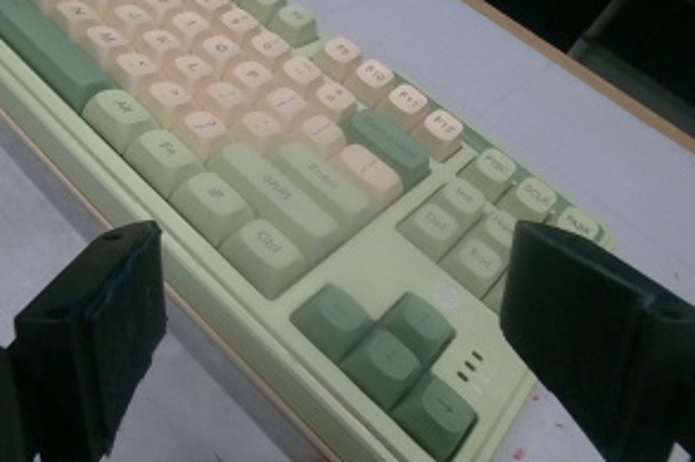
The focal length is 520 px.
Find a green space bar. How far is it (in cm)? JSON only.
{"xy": [62, 62], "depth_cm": 18.0}
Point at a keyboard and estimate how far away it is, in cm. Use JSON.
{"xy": [226, 126], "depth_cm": 18.8}
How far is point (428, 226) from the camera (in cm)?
18.0
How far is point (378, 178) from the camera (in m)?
0.187
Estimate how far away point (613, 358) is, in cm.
7.4
